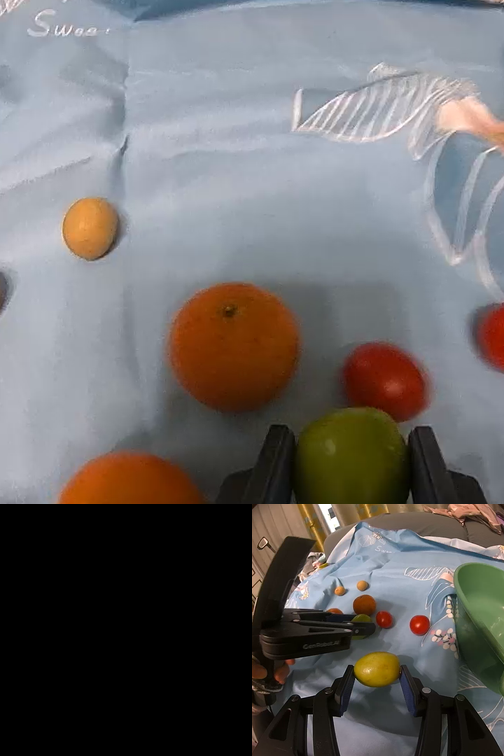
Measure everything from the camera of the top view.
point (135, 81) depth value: 27 cm
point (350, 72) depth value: 29 cm
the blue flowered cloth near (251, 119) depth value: 20 cm
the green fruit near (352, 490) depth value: 9 cm
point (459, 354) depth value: 15 cm
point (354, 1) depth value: 42 cm
